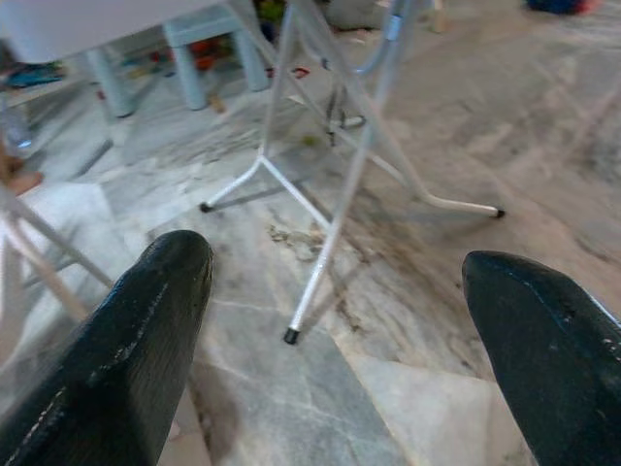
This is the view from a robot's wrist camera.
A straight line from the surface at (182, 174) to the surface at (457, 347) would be 955 millimetres long.
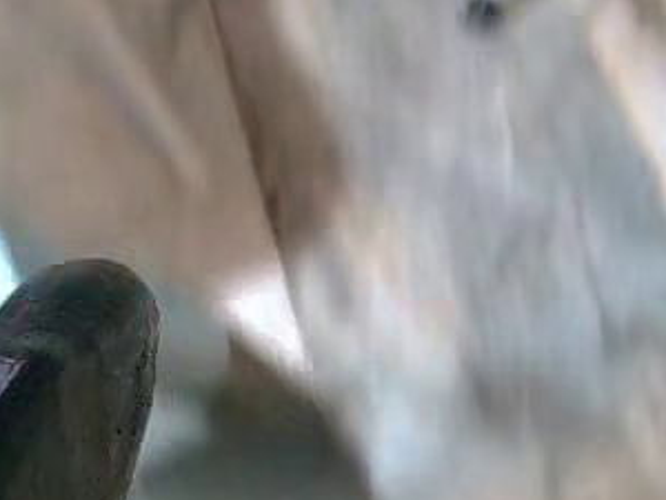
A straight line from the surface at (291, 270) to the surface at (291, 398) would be 109 millimetres long.
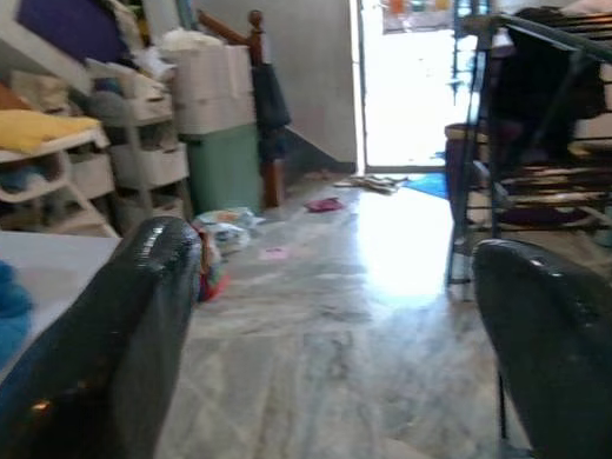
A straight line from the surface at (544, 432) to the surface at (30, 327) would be 342 millimetres long.
